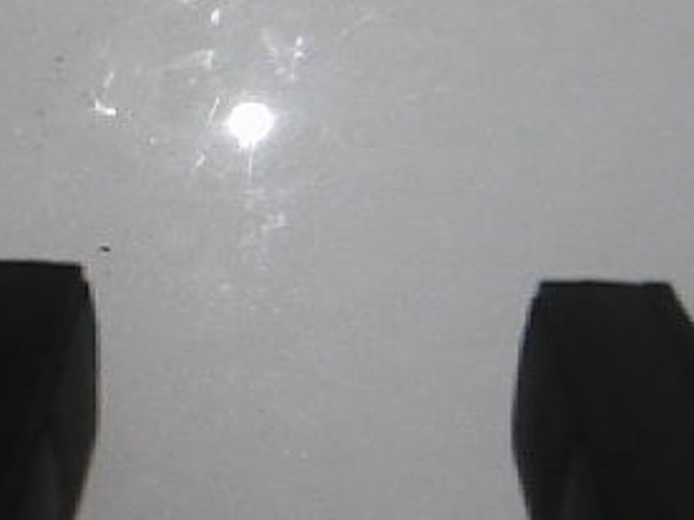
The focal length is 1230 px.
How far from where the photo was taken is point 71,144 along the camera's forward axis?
38.1 cm

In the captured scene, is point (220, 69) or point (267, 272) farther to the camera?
point (220, 69)

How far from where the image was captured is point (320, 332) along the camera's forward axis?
35.8 cm

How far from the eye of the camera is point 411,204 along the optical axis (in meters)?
0.375

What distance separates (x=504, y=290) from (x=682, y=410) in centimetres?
26.8

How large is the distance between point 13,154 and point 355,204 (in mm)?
107

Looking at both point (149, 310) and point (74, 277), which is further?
point (149, 310)

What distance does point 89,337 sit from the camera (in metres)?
0.115

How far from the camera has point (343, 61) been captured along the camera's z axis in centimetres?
39.6

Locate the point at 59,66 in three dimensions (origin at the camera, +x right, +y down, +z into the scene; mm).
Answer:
(-93, -62, 393)

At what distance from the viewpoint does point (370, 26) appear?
15.84 inches

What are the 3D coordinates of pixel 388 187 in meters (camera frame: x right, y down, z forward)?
(0.013, -0.022, 0.377)

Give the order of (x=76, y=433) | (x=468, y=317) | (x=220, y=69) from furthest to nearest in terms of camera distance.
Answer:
(x=220, y=69)
(x=468, y=317)
(x=76, y=433)

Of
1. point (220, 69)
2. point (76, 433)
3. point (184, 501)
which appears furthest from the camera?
point (220, 69)

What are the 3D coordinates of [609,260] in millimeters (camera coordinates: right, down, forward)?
(77, 0, 369)

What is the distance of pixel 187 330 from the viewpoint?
1.172 feet

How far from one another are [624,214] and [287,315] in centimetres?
10.6

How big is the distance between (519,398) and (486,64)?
0.947 ft

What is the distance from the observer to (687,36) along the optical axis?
15.86 inches

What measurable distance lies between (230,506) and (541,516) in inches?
9.30

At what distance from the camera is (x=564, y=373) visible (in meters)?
0.102

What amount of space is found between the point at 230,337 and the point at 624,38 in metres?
0.163
